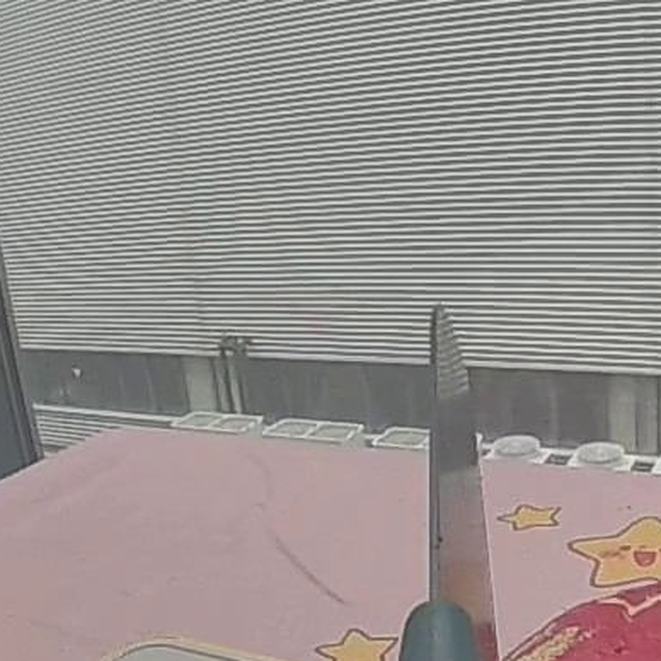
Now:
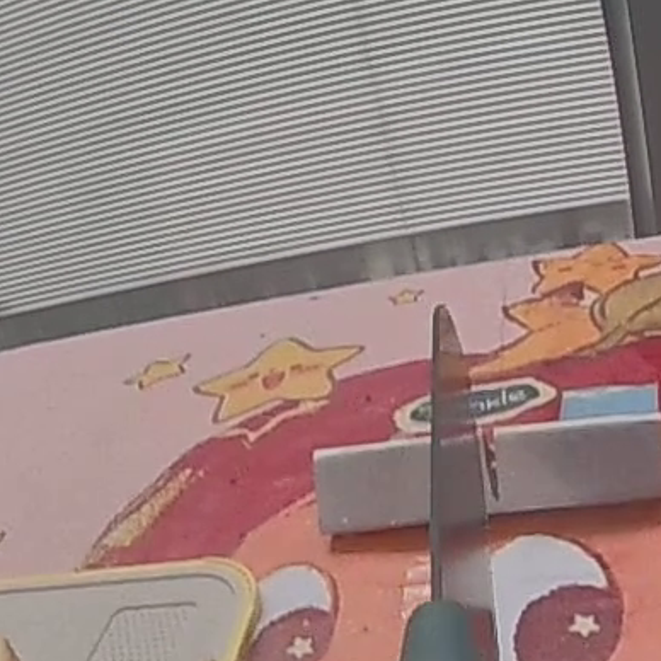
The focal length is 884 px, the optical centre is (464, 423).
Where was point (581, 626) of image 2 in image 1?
out of view
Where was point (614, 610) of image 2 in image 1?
out of view
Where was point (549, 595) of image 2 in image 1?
out of view
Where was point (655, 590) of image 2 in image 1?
out of view
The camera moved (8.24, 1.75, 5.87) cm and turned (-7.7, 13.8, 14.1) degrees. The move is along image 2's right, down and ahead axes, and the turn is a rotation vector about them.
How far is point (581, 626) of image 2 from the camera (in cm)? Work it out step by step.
Same point in image 1: out of view, so can't triangulate
Depth by eye: about 23.9 cm
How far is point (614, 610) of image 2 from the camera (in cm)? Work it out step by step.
Same point in image 1: out of view, so can't triangulate
Depth by eye: about 24.1 cm
